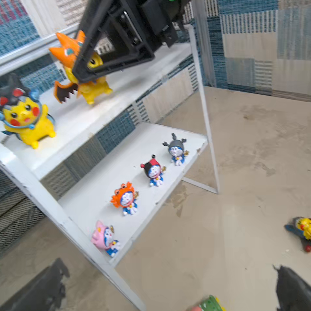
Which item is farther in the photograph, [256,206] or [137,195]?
[256,206]

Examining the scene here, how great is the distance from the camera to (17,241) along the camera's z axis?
0.65 m

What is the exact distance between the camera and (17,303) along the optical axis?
76 mm

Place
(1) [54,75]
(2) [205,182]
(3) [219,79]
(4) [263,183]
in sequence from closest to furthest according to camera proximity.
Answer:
(4) [263,183] → (2) [205,182] → (1) [54,75] → (3) [219,79]

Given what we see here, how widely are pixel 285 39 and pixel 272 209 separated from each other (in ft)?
1.73

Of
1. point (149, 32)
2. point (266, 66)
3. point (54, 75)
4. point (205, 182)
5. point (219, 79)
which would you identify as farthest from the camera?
point (219, 79)

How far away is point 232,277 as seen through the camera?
15.56 inches

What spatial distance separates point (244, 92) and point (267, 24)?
222 mm

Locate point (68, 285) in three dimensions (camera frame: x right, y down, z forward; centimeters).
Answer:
(-18.9, 26.8, 49.7)

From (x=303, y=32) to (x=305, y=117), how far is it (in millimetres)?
235

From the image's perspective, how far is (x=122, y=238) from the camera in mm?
335

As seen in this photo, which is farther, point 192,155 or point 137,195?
point 192,155

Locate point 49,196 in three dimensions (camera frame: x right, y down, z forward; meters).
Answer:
(-0.102, 0.037, 0.221)

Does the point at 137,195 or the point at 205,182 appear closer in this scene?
the point at 137,195

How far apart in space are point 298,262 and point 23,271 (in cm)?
61.8

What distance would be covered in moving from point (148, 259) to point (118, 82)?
1.145ft

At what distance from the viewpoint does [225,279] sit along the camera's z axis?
39.7cm

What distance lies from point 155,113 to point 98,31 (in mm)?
672

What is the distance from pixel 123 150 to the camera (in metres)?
0.50

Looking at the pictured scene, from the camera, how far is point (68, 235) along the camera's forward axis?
0.25 metres

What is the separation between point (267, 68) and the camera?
2.521ft

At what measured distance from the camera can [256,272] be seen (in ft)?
1.27

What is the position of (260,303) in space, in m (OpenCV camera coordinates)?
(0.176, 0.230, 0.354)
